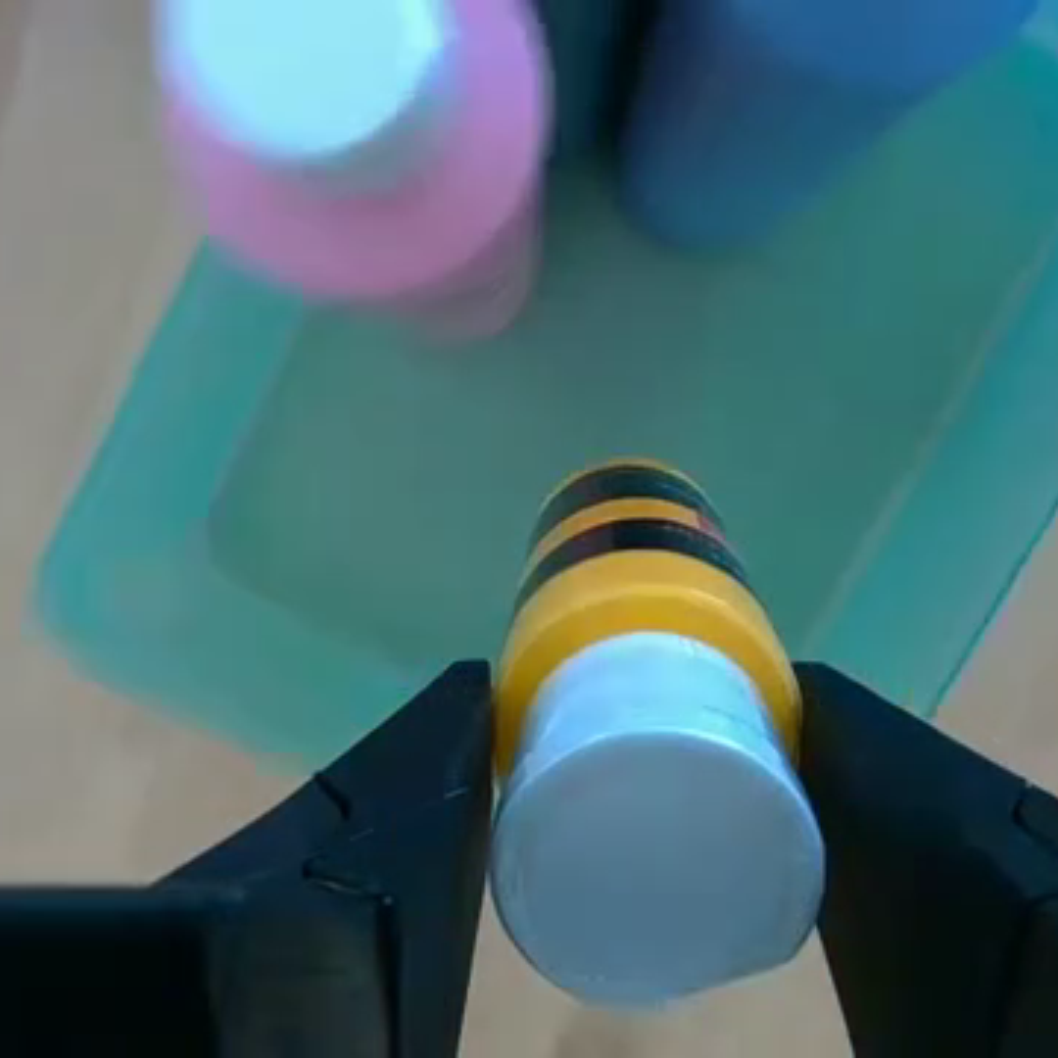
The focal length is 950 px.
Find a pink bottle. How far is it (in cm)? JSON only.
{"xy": [357, 107], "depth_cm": 9.4}
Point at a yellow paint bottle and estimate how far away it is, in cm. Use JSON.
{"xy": [659, 850], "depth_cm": 7.6}
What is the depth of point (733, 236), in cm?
24.2
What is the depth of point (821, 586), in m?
0.269
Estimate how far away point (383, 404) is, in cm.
26.1
